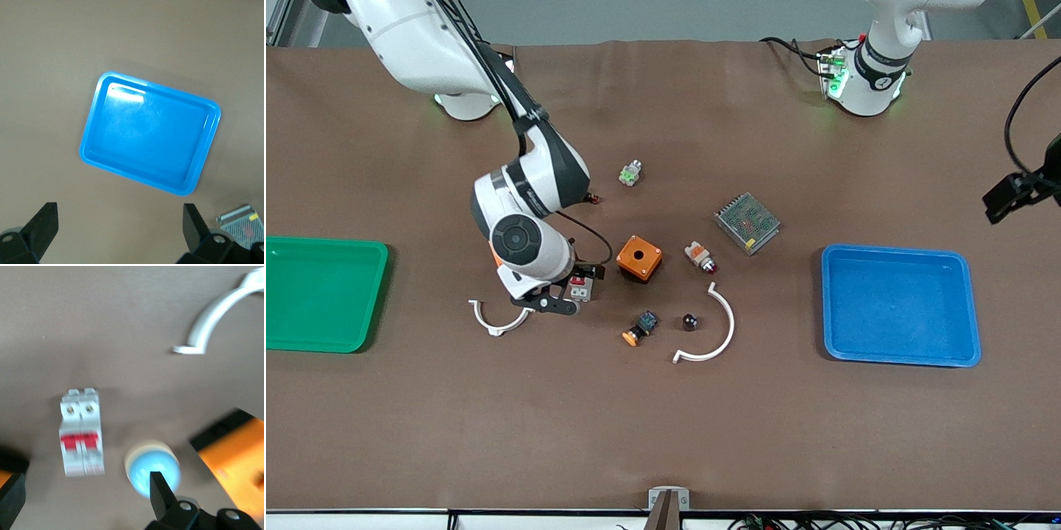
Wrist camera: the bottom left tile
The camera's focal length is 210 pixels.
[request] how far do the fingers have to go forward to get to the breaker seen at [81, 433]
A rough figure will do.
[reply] 2 centimetres along the approach axis.
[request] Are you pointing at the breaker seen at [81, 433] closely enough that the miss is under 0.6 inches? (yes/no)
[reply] No
